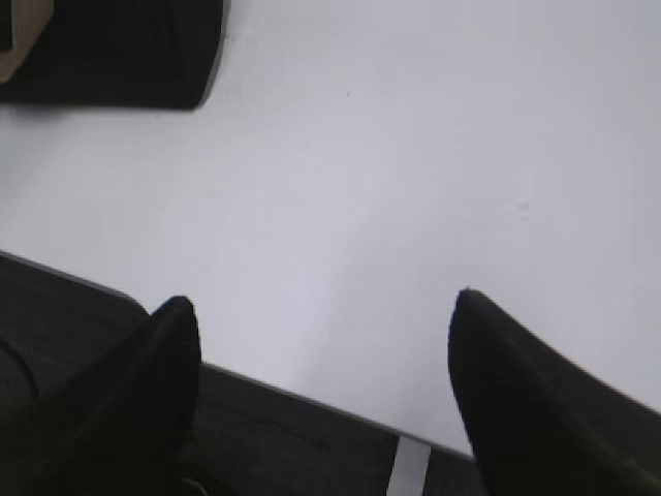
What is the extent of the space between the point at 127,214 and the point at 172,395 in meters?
0.309

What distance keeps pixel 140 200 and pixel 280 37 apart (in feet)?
0.636

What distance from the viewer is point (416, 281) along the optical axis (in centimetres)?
35.7

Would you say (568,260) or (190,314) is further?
(568,260)

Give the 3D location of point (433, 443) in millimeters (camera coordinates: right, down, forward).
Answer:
(61, 131, 312)

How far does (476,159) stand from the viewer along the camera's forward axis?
1.319 ft

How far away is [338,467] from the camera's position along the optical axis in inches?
40.34

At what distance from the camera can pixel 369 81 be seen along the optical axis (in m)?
0.437

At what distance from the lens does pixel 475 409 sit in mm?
106

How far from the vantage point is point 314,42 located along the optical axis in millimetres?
455

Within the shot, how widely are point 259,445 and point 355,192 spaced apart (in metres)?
0.828

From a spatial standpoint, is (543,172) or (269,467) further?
(269,467)

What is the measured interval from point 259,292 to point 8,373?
1.102 metres

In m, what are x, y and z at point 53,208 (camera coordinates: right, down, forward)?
(-0.209, -0.016, 0.383)

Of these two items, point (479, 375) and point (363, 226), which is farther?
point (363, 226)

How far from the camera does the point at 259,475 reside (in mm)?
1025

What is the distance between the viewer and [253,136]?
0.412 metres
